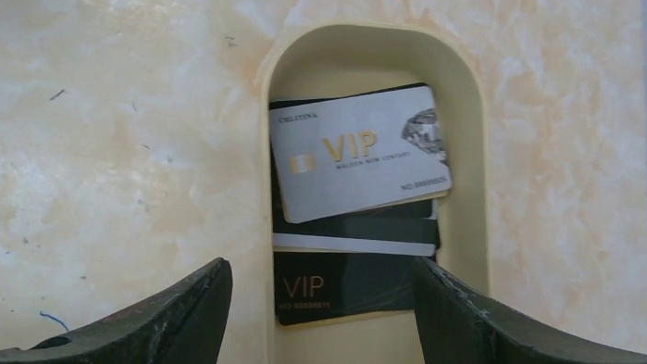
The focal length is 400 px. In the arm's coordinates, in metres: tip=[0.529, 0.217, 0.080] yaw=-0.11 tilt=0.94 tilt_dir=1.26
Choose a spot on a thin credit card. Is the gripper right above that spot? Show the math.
Thin credit card: at (329, 284)
Where the gripper would land: (298, 259)
Error right in the image: about 0.016 m
Error up in the image: about -0.012 m
Image right, in the arm's axes = (cos(yaw), sin(yaw)) = (cos(-0.11), sin(-0.11)) = (0.994, -0.110)
Image up, in the arm's axes = (-sin(yaw), cos(yaw)) = (0.110, 0.994)
Move = error right * image right + error up * image up = 0.016 * (0.994, -0.110) + (-0.012) * (0.110, 0.994) = (0.015, -0.014) m
Target = tip + move = (0.529, 0.217) + (0.015, -0.014) = (0.544, 0.203) m
Length of the move = sqrt(0.015^2 + (-0.014)^2) = 0.021 m
Lined up (within 0.02 m)? 0.021 >= 0.02, so no
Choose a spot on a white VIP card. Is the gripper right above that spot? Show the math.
White VIP card: at (356, 144)
Where the gripper would land: (298, 259)
Error right in the image: about 0.027 m
Error up in the image: about 0.055 m
Image right, in the arm's axes = (cos(yaw), sin(yaw)) = (cos(-0.11), sin(-0.11)) = (0.994, -0.110)
Image up, in the arm's axes = (-sin(yaw), cos(yaw)) = (0.110, 0.994)
Move = error right * image right + error up * image up = 0.027 * (0.994, -0.110) + 0.055 * (0.110, 0.994) = (0.033, 0.052) m
Target = tip + move = (0.529, 0.217) + (0.033, 0.052) = (0.562, 0.269) m
Length of the move = sqrt(0.033^2 + 0.052^2) = 0.062 m
Lined up (within 0.02 m)? 0.062 >= 0.02, so no
